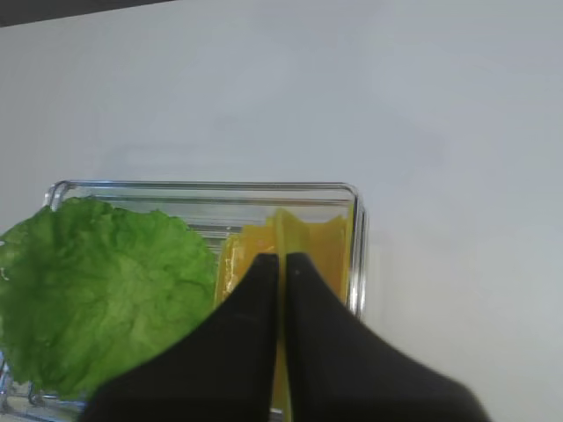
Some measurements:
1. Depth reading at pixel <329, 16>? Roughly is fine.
0.34 m
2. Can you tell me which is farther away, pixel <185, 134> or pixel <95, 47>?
Pixel <95, 47>
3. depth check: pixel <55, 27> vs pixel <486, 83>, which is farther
Pixel <55, 27>
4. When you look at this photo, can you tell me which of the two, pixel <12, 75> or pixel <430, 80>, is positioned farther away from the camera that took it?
Pixel <12, 75>
